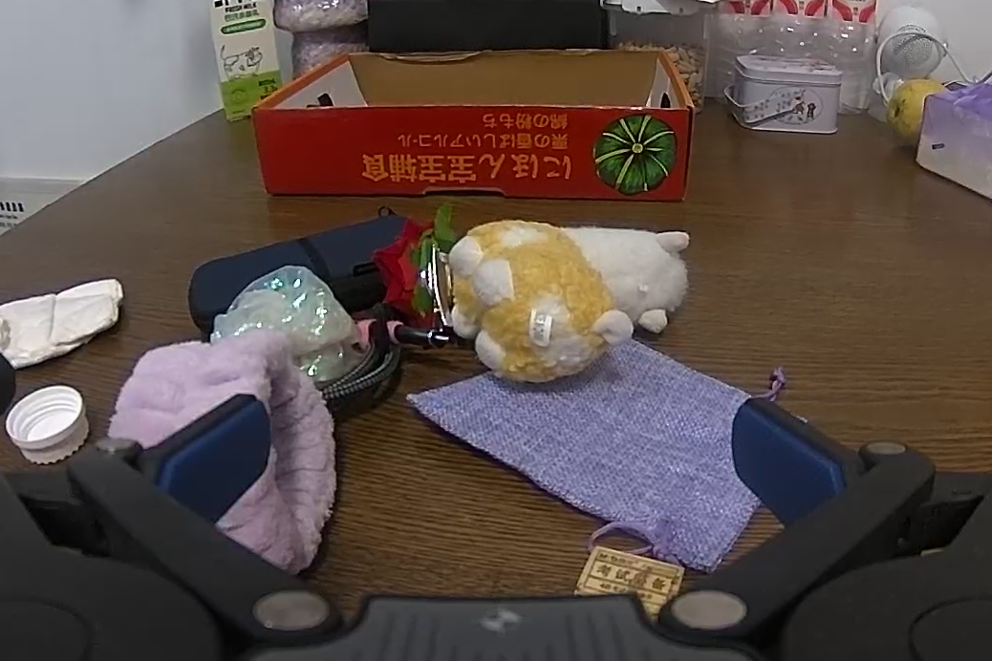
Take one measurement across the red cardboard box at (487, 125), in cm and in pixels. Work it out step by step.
True size ≈ 32.7 cm
Edge pixels: (254, 125), (691, 125)
Apparent size = 691 − 254 = 437 px
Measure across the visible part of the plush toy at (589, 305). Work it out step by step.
True size ≈ 10.6 cm
Edge pixels: (453, 296), (667, 311)
Apparent size = √((667 − 453)² + (311 − 296)²) = 215 px
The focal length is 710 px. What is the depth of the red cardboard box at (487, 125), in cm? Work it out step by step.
Distance = focal length × true size / apparent size = 710 × 32.7 / 437 = 53.1 cm
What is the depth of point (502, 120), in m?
0.500
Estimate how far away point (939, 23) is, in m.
0.708
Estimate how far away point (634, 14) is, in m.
0.704
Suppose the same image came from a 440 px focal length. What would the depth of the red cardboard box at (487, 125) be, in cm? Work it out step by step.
Distance = focal length × true size / apparent size = 440 × 32.7 / 437 = 32.9 cm
